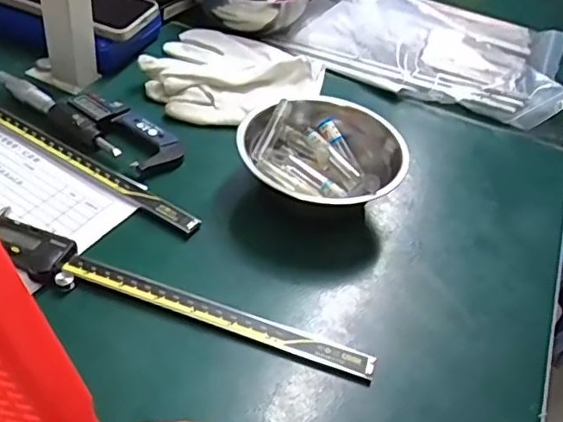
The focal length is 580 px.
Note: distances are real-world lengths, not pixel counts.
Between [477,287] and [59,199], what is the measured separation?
312mm

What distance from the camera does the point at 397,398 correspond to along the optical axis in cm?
34.9

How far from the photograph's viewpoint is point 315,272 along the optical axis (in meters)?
0.417

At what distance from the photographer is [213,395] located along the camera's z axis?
340 millimetres

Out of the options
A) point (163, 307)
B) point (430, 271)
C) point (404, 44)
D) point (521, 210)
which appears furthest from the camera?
point (404, 44)

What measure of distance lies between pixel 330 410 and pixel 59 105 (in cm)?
33.6

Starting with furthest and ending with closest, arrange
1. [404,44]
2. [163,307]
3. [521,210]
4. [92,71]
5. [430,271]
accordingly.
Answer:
[404,44] → [92,71] → [521,210] → [430,271] → [163,307]

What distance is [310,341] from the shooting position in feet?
1.195

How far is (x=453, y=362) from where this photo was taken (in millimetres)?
372

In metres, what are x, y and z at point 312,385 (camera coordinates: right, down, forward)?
(0.018, 0.104, 0.348)

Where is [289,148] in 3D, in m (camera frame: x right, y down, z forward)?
(0.006, -0.050, 0.469)

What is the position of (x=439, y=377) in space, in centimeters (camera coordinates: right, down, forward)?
(9.8, 10.3, 36.3)

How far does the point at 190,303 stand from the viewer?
0.374m

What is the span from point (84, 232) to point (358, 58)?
36.6 cm

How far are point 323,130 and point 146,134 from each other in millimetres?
149

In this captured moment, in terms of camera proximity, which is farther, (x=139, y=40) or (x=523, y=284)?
(x=139, y=40)

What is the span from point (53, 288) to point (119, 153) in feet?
0.448

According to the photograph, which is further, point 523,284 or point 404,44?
point 404,44

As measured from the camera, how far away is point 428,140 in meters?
0.564

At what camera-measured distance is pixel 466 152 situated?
554 millimetres

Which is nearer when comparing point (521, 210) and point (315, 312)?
point (315, 312)

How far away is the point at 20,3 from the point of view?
0.564 metres

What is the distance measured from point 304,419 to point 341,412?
0.023 meters
